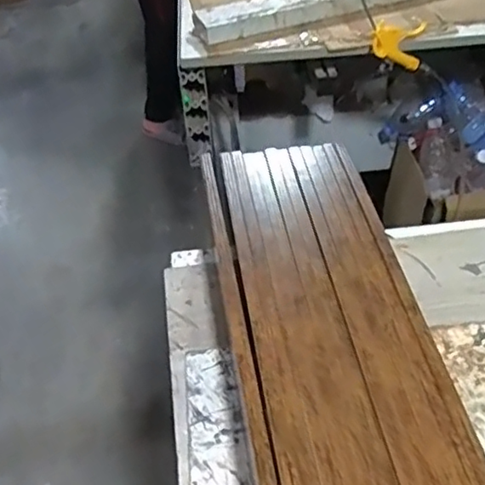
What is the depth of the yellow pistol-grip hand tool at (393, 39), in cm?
106.5
